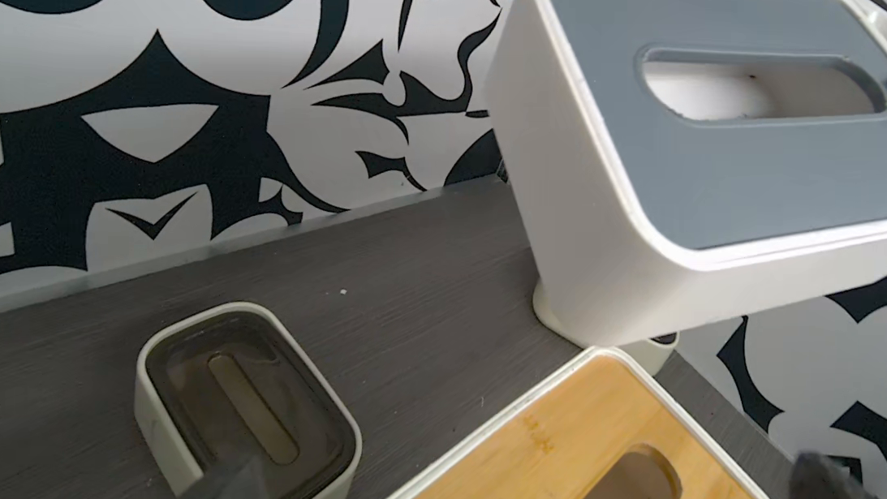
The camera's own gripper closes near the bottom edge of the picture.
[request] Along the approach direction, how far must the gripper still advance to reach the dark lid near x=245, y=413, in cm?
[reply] 26.0 cm
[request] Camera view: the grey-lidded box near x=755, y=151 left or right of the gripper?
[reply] Right
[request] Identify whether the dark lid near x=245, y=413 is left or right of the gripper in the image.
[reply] Left
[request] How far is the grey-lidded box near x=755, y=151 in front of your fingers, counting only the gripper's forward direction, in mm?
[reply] 107 mm
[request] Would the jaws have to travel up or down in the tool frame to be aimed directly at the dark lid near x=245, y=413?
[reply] Down
